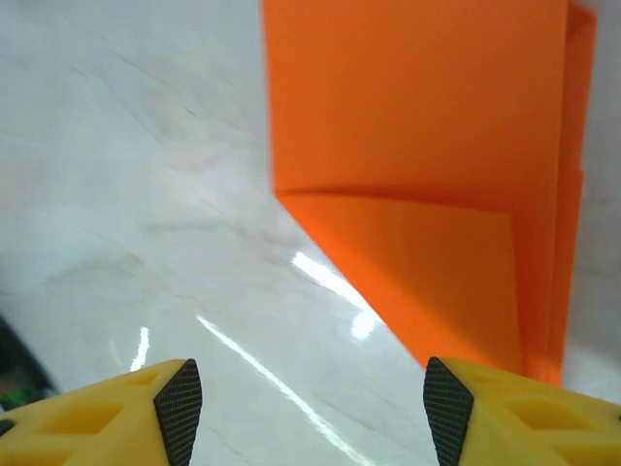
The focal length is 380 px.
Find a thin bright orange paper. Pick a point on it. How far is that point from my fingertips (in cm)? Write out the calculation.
Where the fingertips would meet: at (312, 378), depth ≈ 9.3 cm
Thin bright orange paper: at (428, 118), depth ≈ 11.7 cm
Ahead = object depth − fingertip depth = 11.7 − 9.3 = 2.4 cm
Right of the fingertips ≈ 3.6 cm
Down from the fingertips ≈ -7.1 cm
Total distance = √(ahead² + right² + down²) = √(2.4² + 3.6² + (-7.1)²) = 8.3 cm
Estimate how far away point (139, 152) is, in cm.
19.5
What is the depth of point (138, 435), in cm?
6.4
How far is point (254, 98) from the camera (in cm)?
15.1
